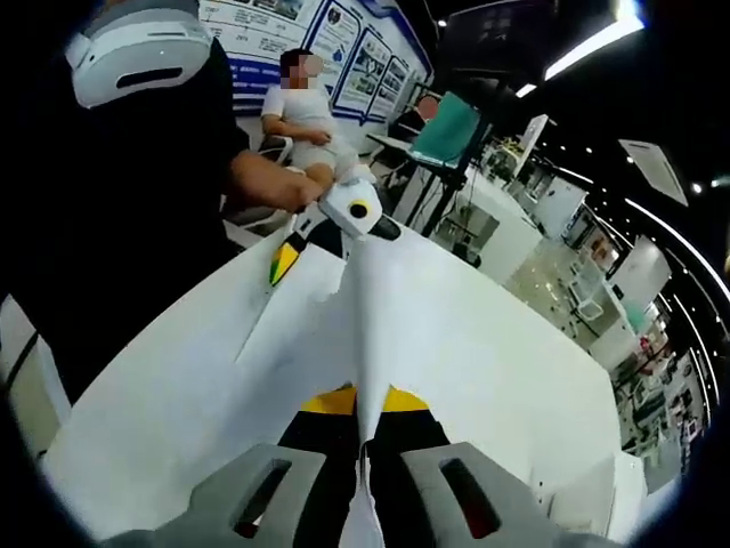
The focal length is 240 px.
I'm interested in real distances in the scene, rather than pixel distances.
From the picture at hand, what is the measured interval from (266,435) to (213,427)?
0.053 m

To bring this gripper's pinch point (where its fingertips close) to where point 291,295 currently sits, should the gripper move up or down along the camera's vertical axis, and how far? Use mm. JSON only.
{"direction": "up", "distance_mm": 32}

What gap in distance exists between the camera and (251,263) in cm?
32.6

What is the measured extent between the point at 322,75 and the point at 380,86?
1459mm

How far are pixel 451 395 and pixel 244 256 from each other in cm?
35.8

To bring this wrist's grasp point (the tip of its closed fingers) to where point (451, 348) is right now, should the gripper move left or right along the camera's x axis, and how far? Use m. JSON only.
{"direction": "right", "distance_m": 0.124}

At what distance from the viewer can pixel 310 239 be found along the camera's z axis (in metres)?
0.306

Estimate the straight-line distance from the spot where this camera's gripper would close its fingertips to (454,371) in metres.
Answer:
0.238

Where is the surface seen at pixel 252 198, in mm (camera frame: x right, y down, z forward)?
(-205, -146, 391)

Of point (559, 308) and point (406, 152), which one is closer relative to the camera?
point (406, 152)

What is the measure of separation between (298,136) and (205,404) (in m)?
1.389

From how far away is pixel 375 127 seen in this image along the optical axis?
134.59 inches

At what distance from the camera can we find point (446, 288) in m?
0.458

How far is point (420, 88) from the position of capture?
3.672 metres

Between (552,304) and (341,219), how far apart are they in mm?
3625

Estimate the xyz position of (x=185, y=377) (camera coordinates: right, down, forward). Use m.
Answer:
(-0.185, 0.103, 0.181)

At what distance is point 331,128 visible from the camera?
1.282 meters

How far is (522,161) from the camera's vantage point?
2.386 meters

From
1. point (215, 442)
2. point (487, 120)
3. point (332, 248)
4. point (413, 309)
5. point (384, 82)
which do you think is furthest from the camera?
point (384, 82)

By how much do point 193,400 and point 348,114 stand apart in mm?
3167

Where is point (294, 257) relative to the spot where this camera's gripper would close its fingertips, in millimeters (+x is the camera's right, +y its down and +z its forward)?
(-91, -79, 141)

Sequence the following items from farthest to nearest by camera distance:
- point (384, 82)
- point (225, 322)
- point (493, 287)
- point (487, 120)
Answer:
point (384, 82) > point (487, 120) > point (493, 287) > point (225, 322)

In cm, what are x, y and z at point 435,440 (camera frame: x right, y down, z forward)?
(2.4, 5.5, 6.5)

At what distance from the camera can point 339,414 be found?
82mm

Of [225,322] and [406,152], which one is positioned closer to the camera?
[225,322]

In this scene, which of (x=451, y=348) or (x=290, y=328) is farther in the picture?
(x=451, y=348)

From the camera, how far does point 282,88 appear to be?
1.067 metres
